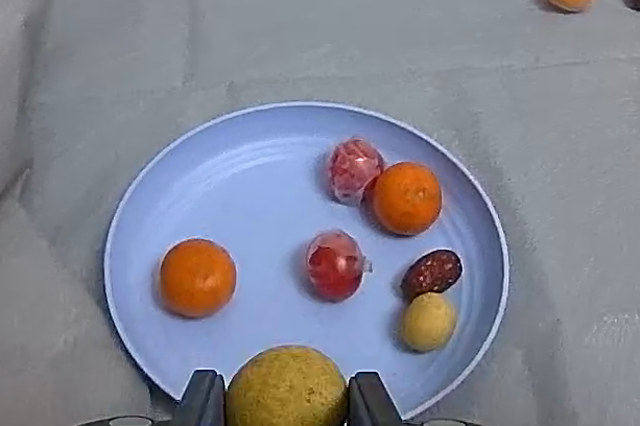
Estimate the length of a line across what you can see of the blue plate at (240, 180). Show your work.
Physical size ≈ 20.0 cm
Edges: (107, 240), (507, 268)
Size in the image = √((507 − 107)² + (268 − 240)²) = 401 px
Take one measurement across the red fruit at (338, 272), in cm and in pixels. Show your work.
Physical size ≈ 3.3 cm
Edges: (316, 235), (352, 294)
Size in the image = √((352 − 316)² + (294 − 235)²) = 69 px
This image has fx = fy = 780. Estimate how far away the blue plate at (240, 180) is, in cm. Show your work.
Depth = focal length × physical size ÷ size in the image = 780 × 20.0 ÷ 401 = 38.9 cm
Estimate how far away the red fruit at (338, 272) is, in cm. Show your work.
Depth = focal length × physical size ÷ size in the image = 780 × 3.3 ÷ 69 = 37.3 cm
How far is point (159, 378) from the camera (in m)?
0.336
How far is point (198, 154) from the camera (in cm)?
42.4
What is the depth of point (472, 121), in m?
0.462
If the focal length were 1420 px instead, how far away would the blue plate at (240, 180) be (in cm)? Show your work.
Depth = focal length × physical size ÷ size in the image = 1420 × 20.0 ÷ 401 = 70.8 cm
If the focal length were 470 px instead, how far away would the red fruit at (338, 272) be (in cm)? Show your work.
Depth = focal length × physical size ÷ size in the image = 470 × 3.3 ÷ 69 = 22.5 cm
